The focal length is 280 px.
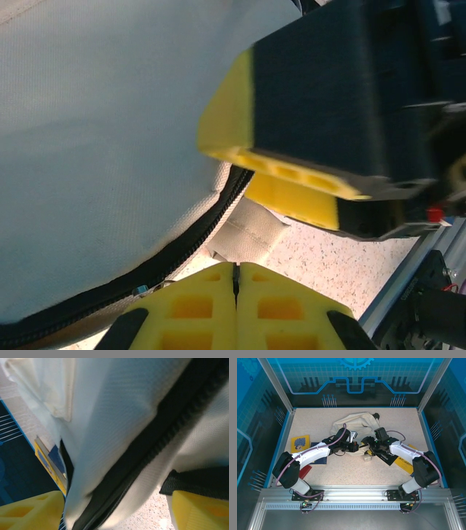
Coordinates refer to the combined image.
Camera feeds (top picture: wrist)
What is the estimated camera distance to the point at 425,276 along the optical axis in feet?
1.287

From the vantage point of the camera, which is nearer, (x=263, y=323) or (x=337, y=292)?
(x=263, y=323)

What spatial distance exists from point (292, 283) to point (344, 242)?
276mm

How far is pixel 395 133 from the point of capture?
73 mm

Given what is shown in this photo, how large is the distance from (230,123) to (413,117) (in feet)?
0.165

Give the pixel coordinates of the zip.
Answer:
(182,255)

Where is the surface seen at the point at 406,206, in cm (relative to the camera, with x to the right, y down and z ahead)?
(6.8, 1.2, 11.0)

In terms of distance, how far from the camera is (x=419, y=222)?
108 mm

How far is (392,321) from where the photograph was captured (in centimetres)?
34.3

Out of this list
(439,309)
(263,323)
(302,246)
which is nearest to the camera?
(263,323)

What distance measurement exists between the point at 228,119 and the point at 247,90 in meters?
0.011

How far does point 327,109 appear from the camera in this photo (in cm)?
7.5

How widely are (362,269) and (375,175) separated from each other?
12.41 inches

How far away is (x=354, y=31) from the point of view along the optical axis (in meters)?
0.079

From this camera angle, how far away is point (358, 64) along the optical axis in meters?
0.076

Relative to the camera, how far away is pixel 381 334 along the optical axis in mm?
333

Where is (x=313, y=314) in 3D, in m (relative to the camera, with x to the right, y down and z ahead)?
(0.018, 0.031, 0.062)

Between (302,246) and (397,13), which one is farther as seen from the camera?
(302,246)
